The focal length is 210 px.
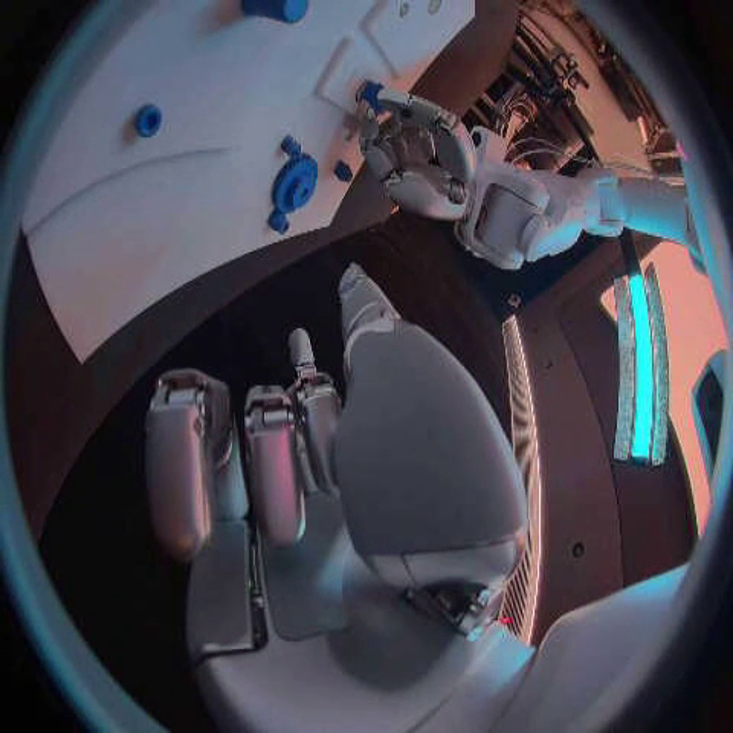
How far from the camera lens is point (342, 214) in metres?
0.39

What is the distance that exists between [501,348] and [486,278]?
694 mm

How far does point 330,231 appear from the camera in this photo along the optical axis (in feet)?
1.32

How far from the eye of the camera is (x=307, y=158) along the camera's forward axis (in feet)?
0.56

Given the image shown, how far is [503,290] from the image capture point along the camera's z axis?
82.17 inches

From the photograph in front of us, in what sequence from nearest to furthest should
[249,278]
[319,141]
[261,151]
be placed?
[261,151] → [319,141] → [249,278]

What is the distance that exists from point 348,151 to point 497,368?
200.3 cm

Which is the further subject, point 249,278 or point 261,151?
point 249,278

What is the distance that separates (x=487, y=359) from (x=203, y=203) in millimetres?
2002

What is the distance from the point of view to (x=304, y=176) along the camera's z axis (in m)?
0.18

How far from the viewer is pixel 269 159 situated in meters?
0.14

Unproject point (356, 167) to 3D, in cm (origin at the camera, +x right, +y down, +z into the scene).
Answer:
(-0.7, -25.7, 27.2)

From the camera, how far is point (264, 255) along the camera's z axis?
270 mm

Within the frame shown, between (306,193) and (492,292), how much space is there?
2590 millimetres

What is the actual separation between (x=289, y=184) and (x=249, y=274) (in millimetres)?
134

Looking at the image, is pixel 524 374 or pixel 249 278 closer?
pixel 249 278

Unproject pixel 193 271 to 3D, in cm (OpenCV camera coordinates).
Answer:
(-16.7, -7.6, 15.5)

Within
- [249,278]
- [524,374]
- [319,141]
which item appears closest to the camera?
[319,141]

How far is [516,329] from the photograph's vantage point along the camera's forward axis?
2026 mm

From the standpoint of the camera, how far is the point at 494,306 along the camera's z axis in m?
2.17

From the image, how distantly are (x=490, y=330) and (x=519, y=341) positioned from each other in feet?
1.36

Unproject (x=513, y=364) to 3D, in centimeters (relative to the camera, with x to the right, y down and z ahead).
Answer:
(162.2, -1.9, 183.0)

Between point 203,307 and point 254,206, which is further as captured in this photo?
point 203,307
